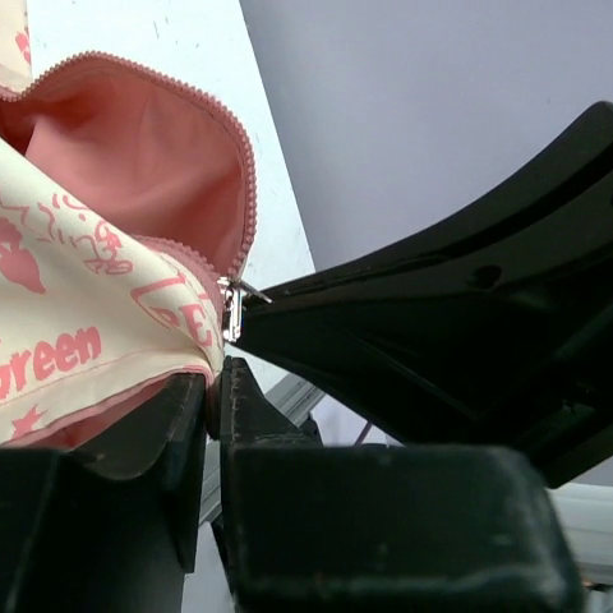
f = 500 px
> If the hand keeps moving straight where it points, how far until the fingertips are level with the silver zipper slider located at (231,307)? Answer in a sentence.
Ignoring sideways offset, the silver zipper slider located at (231,307) is ahead of the fingertips along the gripper's pointing direction by 0.9 inches.
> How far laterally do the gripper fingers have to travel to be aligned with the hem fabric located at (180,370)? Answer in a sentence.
Lining my fingers up with the hem fabric located at (180,370) takes a sideways move of 0.3 inches left.
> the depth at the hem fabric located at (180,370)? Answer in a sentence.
The camera sees the hem fabric located at (180,370) at a depth of 5.1 inches.
